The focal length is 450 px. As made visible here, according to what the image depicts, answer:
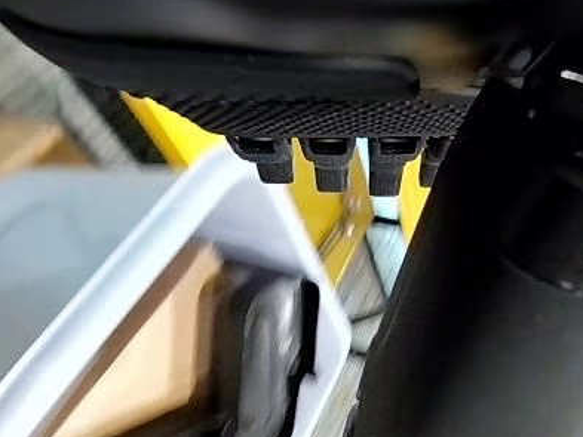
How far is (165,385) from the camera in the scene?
0.506m

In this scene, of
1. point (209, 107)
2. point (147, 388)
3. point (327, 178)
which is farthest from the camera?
point (147, 388)

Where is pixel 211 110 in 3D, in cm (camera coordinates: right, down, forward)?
(-1.4, -2.0, 8.8)

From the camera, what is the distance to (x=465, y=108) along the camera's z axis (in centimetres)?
8.0

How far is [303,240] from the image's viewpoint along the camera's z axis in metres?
0.553

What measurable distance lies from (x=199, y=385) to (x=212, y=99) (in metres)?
0.507

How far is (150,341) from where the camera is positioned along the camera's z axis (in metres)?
0.492

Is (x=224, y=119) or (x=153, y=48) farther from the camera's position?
(x=224, y=119)

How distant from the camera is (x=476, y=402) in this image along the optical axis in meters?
0.064

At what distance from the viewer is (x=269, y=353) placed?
0.551 m

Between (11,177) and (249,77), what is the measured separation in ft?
1.768

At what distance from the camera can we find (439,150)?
12.3cm

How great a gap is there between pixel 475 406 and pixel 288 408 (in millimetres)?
574

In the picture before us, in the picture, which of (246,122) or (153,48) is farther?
(246,122)

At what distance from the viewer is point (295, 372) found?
589 mm

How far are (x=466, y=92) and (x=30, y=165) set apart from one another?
0.562 m

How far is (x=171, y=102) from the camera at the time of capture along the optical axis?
80 mm

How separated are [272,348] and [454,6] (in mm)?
542

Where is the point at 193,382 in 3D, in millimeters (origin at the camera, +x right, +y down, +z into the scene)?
(-107, 185, 528)

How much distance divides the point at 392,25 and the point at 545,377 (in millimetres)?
50

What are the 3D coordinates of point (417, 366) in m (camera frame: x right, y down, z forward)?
(0.020, 0.024, 0.070)

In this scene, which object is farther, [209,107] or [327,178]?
[327,178]

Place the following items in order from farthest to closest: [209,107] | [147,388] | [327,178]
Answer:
1. [147,388]
2. [327,178]
3. [209,107]
